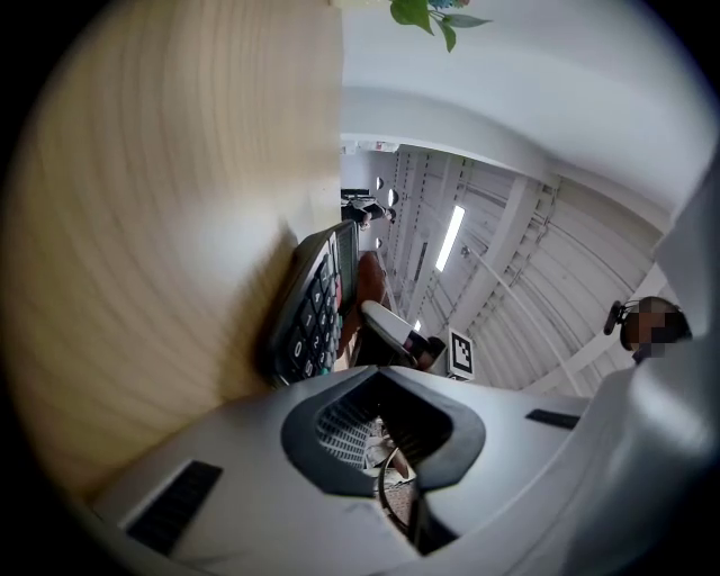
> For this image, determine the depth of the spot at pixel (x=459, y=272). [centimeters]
I'd estimate 316.5cm.
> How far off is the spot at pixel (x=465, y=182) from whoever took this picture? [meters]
Close to 2.727m.
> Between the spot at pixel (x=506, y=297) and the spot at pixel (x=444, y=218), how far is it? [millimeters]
Straight line: 2150mm.
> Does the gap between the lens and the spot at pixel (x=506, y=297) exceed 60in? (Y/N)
Y.
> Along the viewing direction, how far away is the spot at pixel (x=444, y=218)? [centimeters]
Around 344.8cm.
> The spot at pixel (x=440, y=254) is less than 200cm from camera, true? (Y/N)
N.
